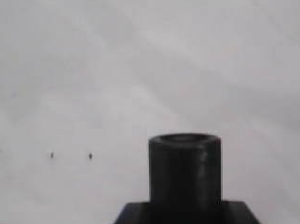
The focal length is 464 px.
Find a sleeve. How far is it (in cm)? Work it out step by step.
Pixel: (186, 204)
Edges: (150, 212), (222, 208)
Size in the image = sqrt((222 - 150)**2 + (212 - 208)**2) = 72 px
Physical size ~ 1.7 cm
Depth = focal length * physical size / size in the image = 464 * 1.7 / 72 = 11.0 cm
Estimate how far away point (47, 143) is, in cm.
32.5
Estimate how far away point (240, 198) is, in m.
0.40
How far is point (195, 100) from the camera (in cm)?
46.4
